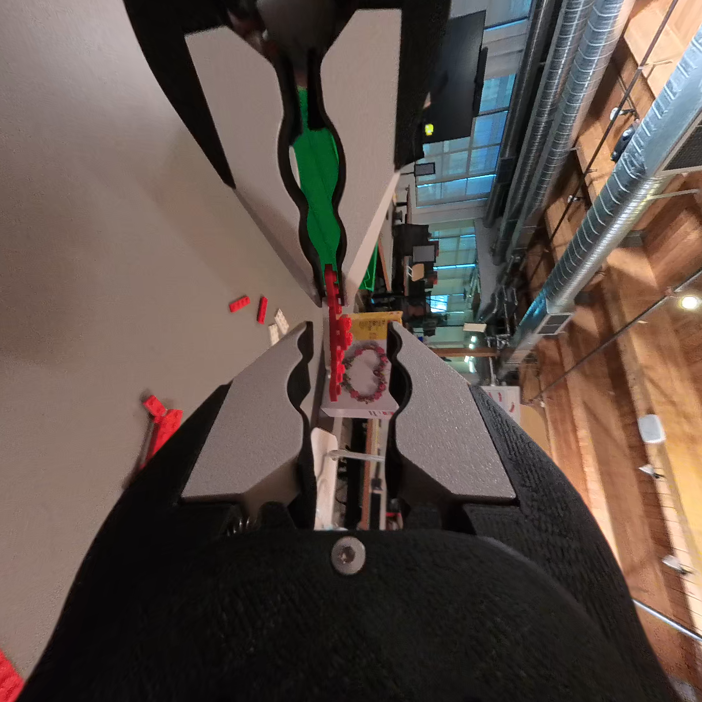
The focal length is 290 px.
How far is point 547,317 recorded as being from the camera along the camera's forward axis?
4032 millimetres

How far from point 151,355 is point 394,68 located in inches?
8.40

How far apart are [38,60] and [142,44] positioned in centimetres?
12.7

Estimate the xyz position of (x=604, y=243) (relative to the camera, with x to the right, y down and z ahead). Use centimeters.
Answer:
(248.3, -105.6, 288.9)

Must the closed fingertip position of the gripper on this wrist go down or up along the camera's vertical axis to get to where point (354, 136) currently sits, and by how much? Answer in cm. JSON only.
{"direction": "up", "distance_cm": 6.0}

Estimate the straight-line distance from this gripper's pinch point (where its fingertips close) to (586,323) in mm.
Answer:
5557

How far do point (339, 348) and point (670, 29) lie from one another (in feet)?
17.464

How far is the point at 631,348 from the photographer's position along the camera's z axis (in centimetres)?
309.7

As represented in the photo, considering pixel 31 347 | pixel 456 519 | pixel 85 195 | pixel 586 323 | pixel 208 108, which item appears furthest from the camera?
pixel 586 323

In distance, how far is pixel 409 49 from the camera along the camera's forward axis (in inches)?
3.48

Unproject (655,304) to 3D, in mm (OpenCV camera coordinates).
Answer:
(2560, -388, 2474)

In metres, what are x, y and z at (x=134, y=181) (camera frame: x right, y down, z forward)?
(-0.145, -0.113, 0.197)

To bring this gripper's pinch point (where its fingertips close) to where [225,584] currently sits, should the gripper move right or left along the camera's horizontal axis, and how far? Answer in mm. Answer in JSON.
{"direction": "left", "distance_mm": 20}

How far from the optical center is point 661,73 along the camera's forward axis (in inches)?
110.04

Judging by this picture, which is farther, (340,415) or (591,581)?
(340,415)

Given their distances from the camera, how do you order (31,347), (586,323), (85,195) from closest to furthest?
(31,347), (85,195), (586,323)

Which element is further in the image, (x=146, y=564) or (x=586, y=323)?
(x=586, y=323)

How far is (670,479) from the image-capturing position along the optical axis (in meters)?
2.619

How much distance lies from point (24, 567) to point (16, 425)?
68mm

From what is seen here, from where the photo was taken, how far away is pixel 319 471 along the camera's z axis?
514mm

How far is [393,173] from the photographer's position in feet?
0.356

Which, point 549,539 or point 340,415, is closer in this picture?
point 549,539

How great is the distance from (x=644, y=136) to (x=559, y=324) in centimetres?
242.1

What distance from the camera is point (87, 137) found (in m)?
0.170

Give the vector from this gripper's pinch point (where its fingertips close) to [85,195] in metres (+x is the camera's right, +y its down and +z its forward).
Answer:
(-0.151, -0.075, 0.015)

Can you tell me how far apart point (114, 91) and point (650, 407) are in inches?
161.30

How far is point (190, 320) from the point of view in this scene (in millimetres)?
243
